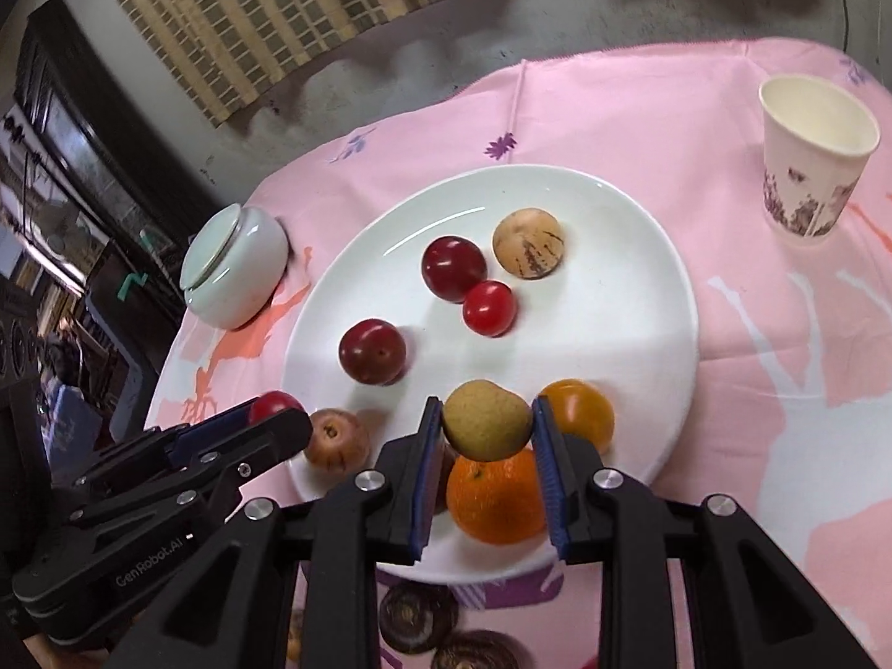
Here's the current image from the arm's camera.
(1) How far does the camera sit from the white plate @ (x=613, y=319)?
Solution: ~19.8 centimeters
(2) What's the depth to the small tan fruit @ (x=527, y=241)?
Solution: ~20.7 centimeters
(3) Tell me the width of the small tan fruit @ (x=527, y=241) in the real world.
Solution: ~4.1 centimeters
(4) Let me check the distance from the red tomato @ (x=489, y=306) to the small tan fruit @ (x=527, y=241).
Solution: ~4.1 centimeters
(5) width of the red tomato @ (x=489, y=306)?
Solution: ~2.9 centimeters
